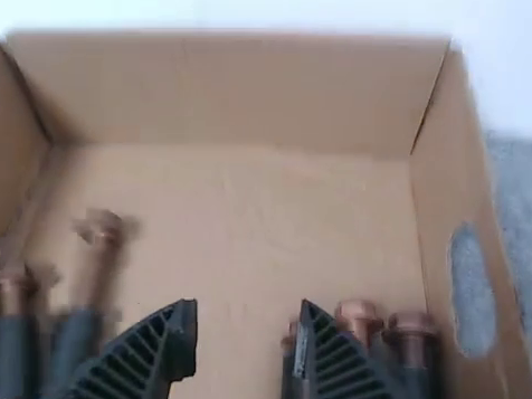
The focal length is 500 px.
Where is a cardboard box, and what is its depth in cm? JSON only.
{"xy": [285, 170], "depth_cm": 24.9}
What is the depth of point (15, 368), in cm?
18.6
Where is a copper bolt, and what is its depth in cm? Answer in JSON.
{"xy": [357, 315], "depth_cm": 18.8}
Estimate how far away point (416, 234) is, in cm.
22.4
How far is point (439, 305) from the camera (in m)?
0.193
